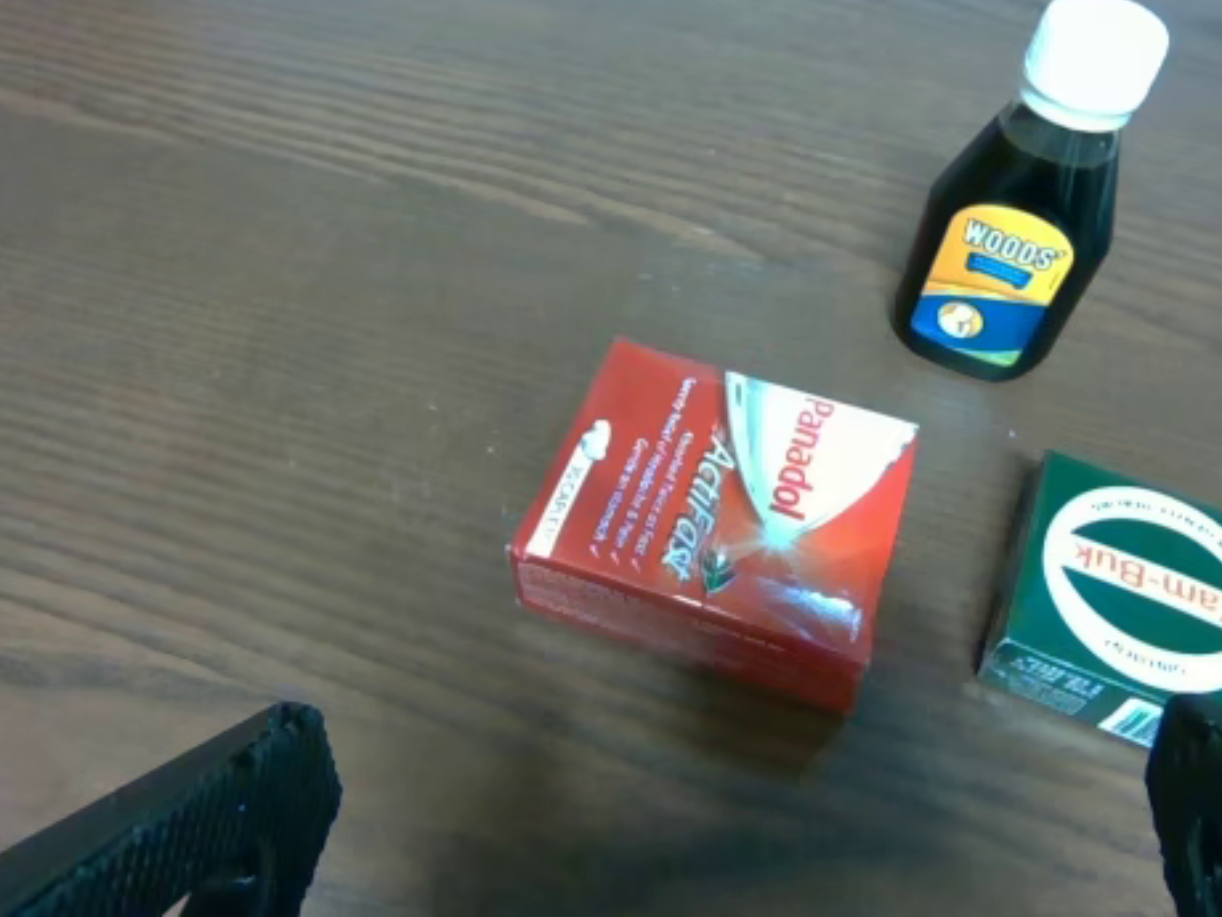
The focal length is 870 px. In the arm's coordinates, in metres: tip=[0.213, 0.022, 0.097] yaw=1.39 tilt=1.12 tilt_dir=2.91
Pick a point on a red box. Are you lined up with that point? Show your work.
Red box: pixel (705, 535)
Going straight down, the gripper lands at: (659, 915)
Error right in the picture: about 0.006 m
Error up in the picture: about 0.075 m
Picture right, in the arm's axes = (cos(yaw), sin(yaw)) = (cos(1.39), sin(1.39)) = (0.180, 0.984)
Picture up, in the arm's axes = (-sin(yaw), cos(yaw)) = (-0.984, 0.180)
Move = error right * picture right + error up * picture up = 0.006 * (0.180, 0.984) + 0.075 * (-0.984, 0.180) = (-0.073, 0.019) m
Target = tip + move = (0.213, 0.022) + (-0.073, 0.019) = (0.140, 0.041) m
Length of the move = sqrt((-0.073)^2 + 0.019^2) = 0.075 m
Lined up (within 0.02 m)? 0.075 >= 0.02, so no
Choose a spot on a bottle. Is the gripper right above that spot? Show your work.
Bottle: pixel (1013, 237)
Going straight down, the gripper lands at: (659, 915)
Error right in the picture: about 0.086 m
Error up in the picture: about 0.159 m
Picture right, in the arm's axes = (cos(yaw), sin(yaw)) = (cos(1.39), sin(1.39)) = (0.180, 0.984)
Picture up, in the arm's axes = (-sin(yaw), cos(yaw)) = (-0.984, 0.180)
Move = error right * picture right + error up * picture up = 0.086 * (0.180, 0.984) + 0.159 * (-0.984, 0.180) = (-0.141, 0.113) m
Target = tip + move = (0.213, 0.022) + (-0.141, 0.113) = (0.072, 0.135) m
Length of the move = sqrt((-0.141)^2 + 0.113^2) = 0.181 m
Lined up (within 0.02 m)? 0.181 >= 0.02, so no
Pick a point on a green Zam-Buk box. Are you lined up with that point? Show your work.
Green Zam-Buk box: pixel (1135, 620)
Going straight down, the gripper lands at: (659, 915)
Error right in the picture: about 0.110 m
Error up in the picture: about 0.061 m
Picture right, in the arm's axes = (cos(yaw), sin(yaw)) = (cos(1.39), sin(1.39)) = (0.180, 0.984)
Picture up, in the arm's axes = (-sin(yaw), cos(yaw)) = (-0.984, 0.180)
Move = error right * picture right + error up * picture up = 0.110 * (0.180, 0.984) + 0.061 * (-0.984, 0.180) = (-0.040, 0.119) m
Target = tip + move = (0.213, 0.022) + (-0.040, 0.119) = (0.173, 0.141) m
Length of the move = sqrt((-0.040)^2 + 0.119^2) = 0.126 m
Lined up (within 0.02 m)? 0.126 >= 0.02, so no
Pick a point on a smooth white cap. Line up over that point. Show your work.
Smooth white cap: pixel (1101, 38)
Going straight down, the gripper lands at: (659, 915)
Error right in the picture: about 0.089 m
Error up in the picture: about 0.168 m
Picture right, in the arm's axes = (cos(yaw), sin(yaw)) = (cos(1.39), sin(1.39)) = (0.180, 0.984)
Picture up, in the arm's axes = (-sin(yaw), cos(yaw)) = (-0.984, 0.180)
Move = error right * picture right + error up * picture up = 0.089 * (0.180, 0.984) + 0.168 * (-0.984, 0.180) = (-0.149, 0.118) m
Target = tip + move = (0.213, 0.022) + (-0.149, 0.118) = (0.064, 0.140) m
Length of the move = sqrt((-0.149)^2 + 0.118^2) = 0.190 m
Lined up to begin with (within 0.02 m)? 0.190 >= 0.02, so no
